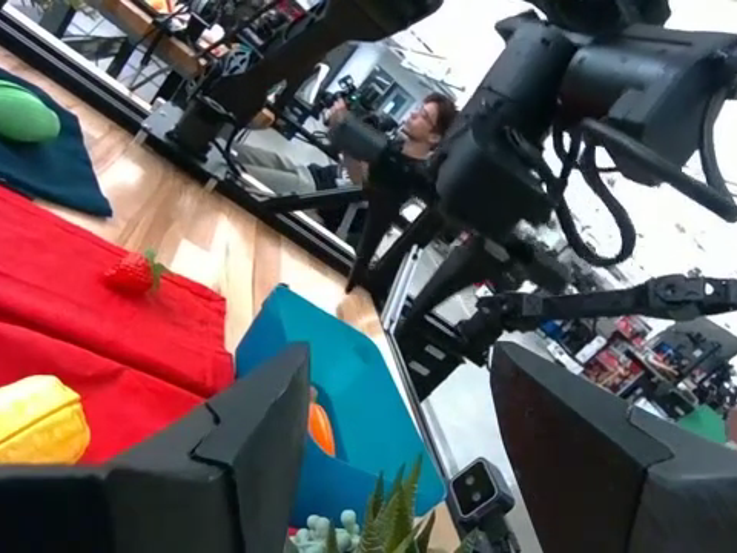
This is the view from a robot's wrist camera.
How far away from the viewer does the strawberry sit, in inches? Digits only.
15.3
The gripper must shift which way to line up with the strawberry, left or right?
left
